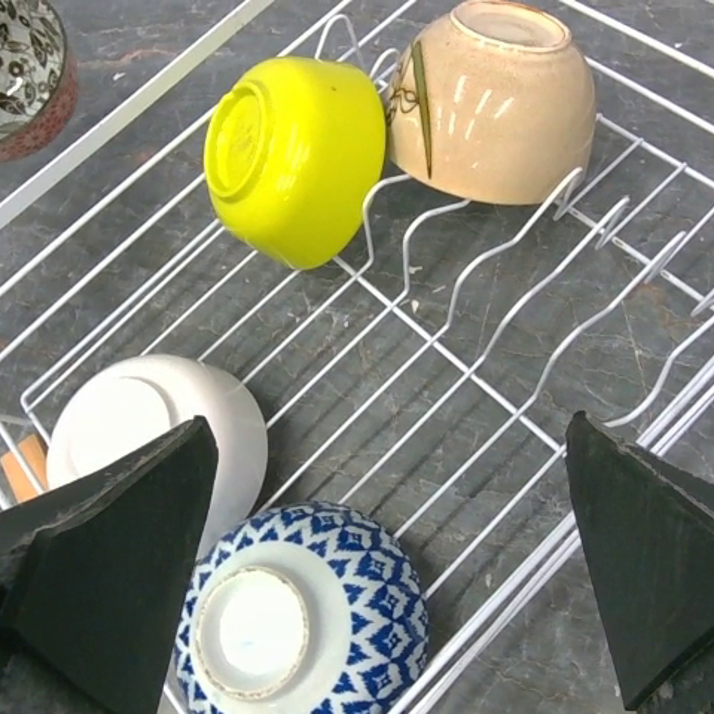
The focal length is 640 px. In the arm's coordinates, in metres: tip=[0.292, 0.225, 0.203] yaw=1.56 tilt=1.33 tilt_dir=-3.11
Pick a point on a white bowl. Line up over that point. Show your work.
White bowl: at (155, 390)
Spot straight below the gripper: (462, 552)
Error right in the image ≈ -0.132 m
Error up in the image ≈ 0.065 m
Image right, in the arm's axes = (cos(yaw), sin(yaw)) = (cos(1.56), sin(1.56)) = (0.011, 1.000)
Image up, in the arm's axes = (-sin(yaw), cos(yaw)) = (-1.000, 0.011)
Move = error right × image right + error up × image up = -0.132 × (0.011, 1.000) + 0.065 × (-1.000, 0.011) = (-0.066, -0.131) m
Target = tip + move = (0.292, 0.225) + (-0.066, -0.131) = (0.226, 0.094) m
Length of the move = √((-0.066)² + (-0.131)²) = 0.147 m
Lined up before moving (within 0.02 m)? 0.147 ≥ 0.02, so no
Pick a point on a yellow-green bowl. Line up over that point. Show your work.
Yellow-green bowl: at (295, 134)
Spot straight below the gripper: (462, 552)
Error right in the image ≈ -0.059 m
Error up in the image ≈ 0.171 m
Image right, in the arm's axes = (cos(yaw), sin(yaw)) = (cos(1.56), sin(1.56)) = (0.011, 1.000)
Image up, in the arm's axes = (-sin(yaw), cos(yaw)) = (-1.000, 0.011)
Move = error right × image right + error up × image up = -0.059 × (0.011, 1.000) + 0.171 × (-1.000, 0.011) = (-0.172, -0.057) m
Target = tip + move = (0.292, 0.225) + (-0.172, -0.057) = (0.120, 0.168) m
Length of the move = √((-0.172)² + (-0.057)²) = 0.181 m
Lined up before moving (within 0.02 m)? 0.181 ≥ 0.02, so no
